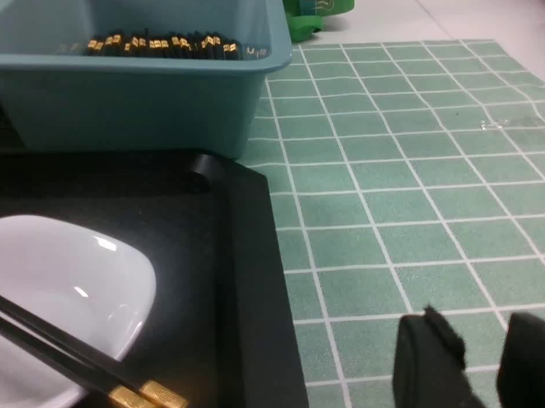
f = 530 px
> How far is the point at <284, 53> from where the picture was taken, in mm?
It's roughly 360 millimetres from the lens.
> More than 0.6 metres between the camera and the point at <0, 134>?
no
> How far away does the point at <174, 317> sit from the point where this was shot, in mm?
I'd estimate 285 millimetres.
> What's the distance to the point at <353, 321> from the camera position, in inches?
Roughly 11 inches.
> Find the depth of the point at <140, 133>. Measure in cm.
It's about 39 centimetres away.
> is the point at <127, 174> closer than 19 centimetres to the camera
no
